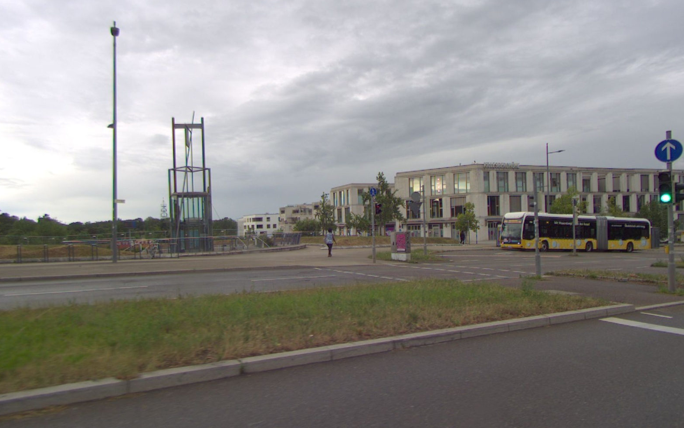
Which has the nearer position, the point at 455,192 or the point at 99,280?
the point at 99,280

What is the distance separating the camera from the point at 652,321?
7.57 m

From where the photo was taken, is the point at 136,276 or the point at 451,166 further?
the point at 451,166

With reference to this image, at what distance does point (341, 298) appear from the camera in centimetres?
768

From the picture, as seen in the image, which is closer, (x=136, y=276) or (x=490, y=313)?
(x=490, y=313)

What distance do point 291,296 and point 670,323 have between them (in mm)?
6388

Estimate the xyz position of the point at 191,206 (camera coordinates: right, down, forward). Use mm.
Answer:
(-14399, -719, 40180)

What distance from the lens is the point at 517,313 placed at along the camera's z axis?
23.2 feet

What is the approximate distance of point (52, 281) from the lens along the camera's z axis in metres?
10.9

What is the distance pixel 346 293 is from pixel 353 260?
10860mm

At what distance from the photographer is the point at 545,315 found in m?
7.33

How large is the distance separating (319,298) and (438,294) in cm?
242

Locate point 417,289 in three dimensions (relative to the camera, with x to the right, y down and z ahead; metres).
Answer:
(1.46, 1.42, 8.42)

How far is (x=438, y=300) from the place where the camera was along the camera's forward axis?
8028mm

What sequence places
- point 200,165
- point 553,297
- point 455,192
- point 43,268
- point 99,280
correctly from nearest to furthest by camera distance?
1. point 553,297
2. point 99,280
3. point 43,268
4. point 200,165
5. point 455,192

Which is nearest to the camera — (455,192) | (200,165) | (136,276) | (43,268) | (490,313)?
(490,313)

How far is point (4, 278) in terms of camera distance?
11337 mm

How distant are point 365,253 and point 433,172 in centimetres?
5595

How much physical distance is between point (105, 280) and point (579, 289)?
1252 cm

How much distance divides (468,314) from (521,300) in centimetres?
171

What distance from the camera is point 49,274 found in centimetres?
1238

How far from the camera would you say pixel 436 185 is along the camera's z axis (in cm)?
7807

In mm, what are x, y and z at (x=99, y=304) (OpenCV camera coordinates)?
(-4017, 1438, 6859)
